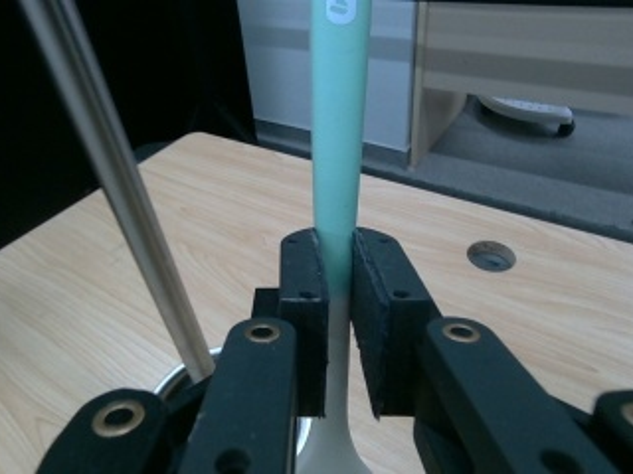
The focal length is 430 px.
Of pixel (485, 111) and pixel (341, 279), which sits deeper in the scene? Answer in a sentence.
Pixel (485, 111) is more distant.
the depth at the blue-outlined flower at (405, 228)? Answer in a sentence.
This photo doesn't show any blue-outlined flower.
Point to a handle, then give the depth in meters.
(339, 129), 0.09 m
